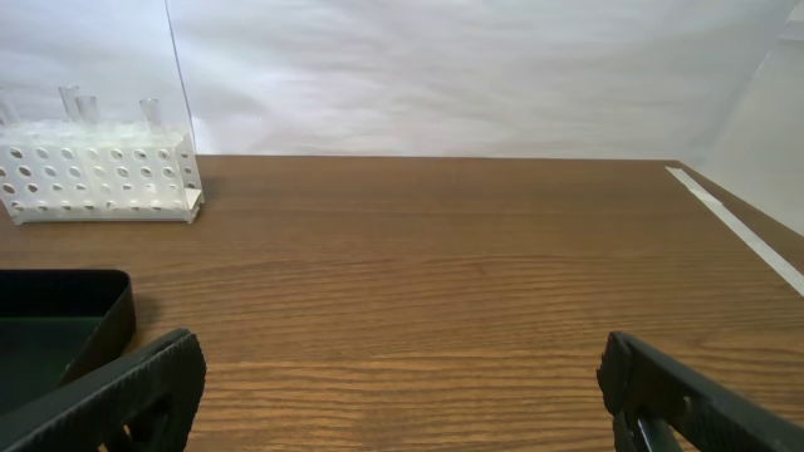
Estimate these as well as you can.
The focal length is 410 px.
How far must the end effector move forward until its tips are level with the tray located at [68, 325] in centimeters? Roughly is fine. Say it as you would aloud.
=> Fourteen centimetres
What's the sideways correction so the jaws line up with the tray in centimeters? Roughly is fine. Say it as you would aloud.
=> Twenty-seven centimetres to the left
